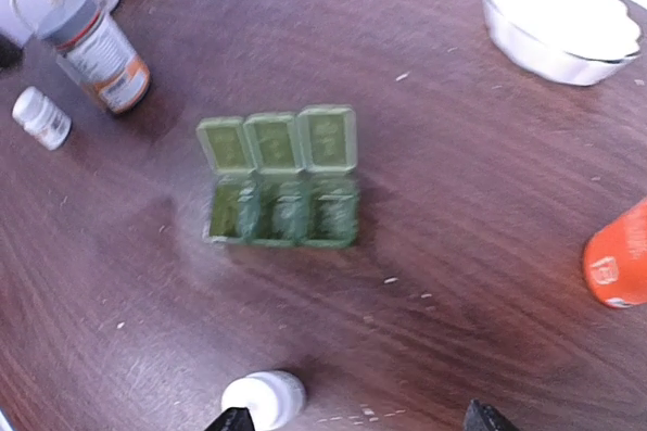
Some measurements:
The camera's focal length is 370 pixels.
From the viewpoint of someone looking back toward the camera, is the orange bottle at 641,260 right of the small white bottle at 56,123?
no
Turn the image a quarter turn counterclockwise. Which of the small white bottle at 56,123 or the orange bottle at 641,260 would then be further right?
the orange bottle
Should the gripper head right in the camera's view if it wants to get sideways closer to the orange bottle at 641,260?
yes
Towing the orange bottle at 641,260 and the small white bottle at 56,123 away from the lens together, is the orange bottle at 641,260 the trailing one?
yes
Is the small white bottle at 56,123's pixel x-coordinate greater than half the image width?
no
